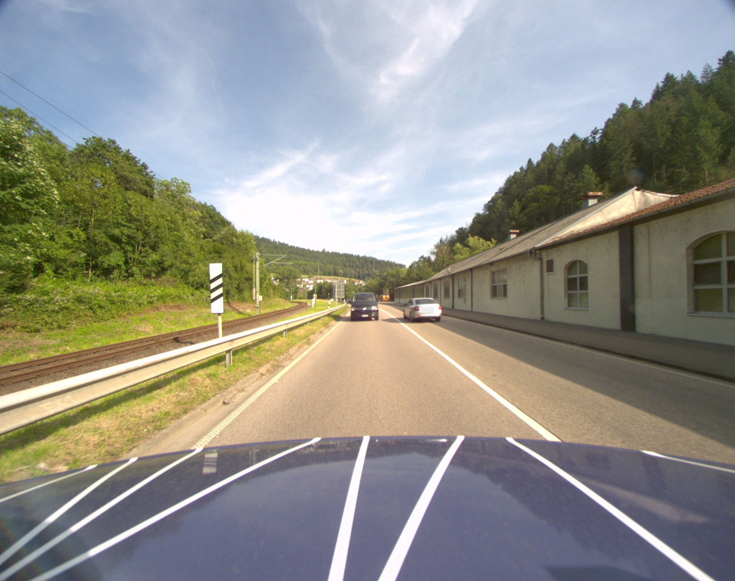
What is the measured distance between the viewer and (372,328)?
48.7 feet

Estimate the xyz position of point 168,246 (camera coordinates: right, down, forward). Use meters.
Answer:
(-25.30, -5.61, 35.64)

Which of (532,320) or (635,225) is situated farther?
(532,320)

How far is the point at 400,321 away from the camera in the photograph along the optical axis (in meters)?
17.8

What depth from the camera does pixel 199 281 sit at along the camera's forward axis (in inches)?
1475

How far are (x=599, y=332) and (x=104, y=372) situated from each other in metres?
15.3

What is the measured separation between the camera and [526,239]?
20469mm

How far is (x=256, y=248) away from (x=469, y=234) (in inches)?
2047

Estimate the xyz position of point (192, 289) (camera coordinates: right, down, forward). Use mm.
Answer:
(-21929, -40, 34849)

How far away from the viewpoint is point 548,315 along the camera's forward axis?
46.4 feet

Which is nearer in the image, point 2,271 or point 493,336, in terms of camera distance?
point 493,336

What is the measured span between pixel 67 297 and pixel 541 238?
28289mm

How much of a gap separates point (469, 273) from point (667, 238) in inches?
657

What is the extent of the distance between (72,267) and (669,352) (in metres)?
47.0

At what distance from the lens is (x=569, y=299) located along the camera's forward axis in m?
13.0

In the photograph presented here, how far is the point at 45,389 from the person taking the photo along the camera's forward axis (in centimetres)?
555

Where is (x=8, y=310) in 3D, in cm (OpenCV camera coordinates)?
(-1742, 100, 1346)

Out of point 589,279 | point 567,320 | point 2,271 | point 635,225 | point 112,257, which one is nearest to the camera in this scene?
point 635,225

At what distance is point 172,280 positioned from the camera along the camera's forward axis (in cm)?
3601

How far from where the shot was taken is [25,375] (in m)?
6.80

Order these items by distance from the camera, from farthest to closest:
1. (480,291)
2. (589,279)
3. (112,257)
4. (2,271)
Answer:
(112,257) > (480,291) > (2,271) > (589,279)

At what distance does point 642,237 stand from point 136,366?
51.7 feet

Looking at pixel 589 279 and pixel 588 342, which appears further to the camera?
pixel 589 279
